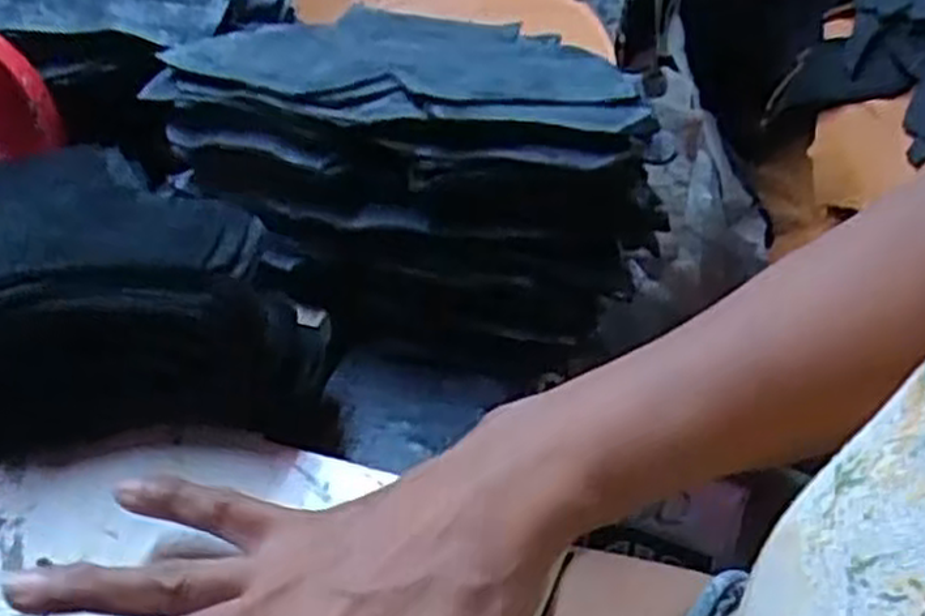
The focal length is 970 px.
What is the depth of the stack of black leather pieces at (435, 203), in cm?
42.0
